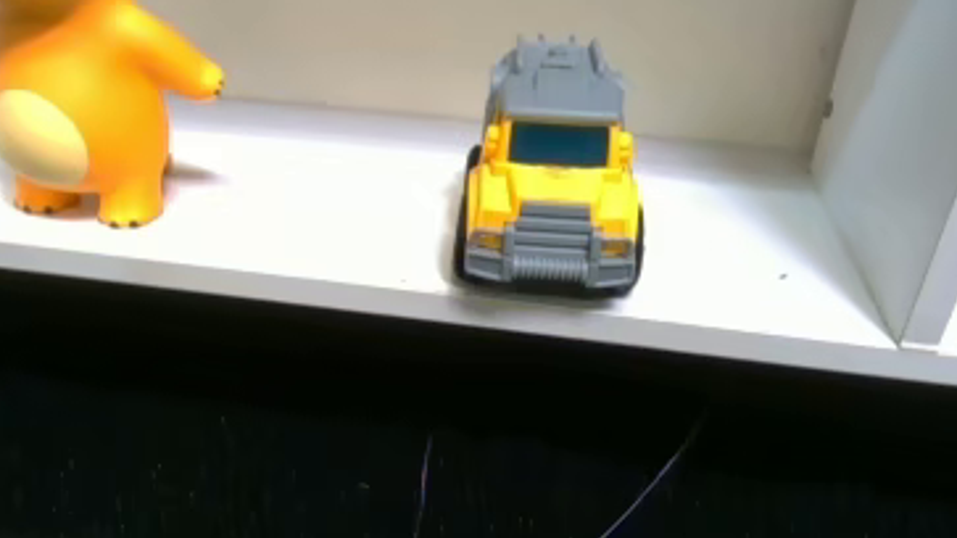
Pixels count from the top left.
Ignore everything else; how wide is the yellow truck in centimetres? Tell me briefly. Somewhere near 5.3 centimetres.
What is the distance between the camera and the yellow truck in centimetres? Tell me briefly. Somewhere near 26.8 centimetres.
